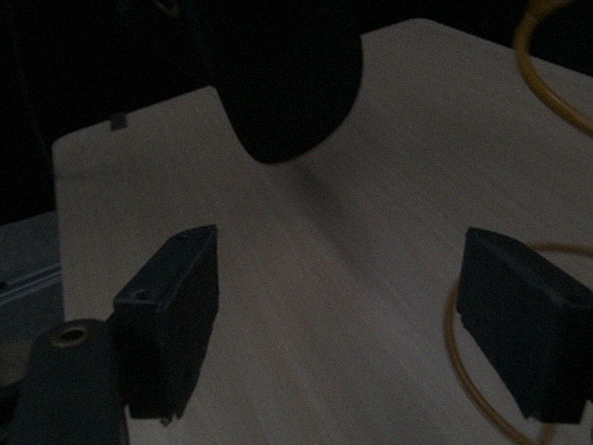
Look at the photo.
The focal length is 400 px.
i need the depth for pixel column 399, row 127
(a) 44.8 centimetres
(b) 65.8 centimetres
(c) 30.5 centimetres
a
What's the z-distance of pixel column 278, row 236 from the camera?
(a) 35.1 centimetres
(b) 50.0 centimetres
a
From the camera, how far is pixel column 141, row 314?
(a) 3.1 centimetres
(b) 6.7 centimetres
b
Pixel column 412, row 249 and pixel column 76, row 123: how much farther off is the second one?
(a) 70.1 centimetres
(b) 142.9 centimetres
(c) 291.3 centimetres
a
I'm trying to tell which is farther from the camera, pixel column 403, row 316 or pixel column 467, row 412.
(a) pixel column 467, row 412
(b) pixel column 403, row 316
b
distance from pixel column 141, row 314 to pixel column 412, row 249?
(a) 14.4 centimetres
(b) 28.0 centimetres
b
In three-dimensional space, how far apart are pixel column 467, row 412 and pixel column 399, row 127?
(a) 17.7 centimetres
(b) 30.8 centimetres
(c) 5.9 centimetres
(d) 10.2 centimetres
b
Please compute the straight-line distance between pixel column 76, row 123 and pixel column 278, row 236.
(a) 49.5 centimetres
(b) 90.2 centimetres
b
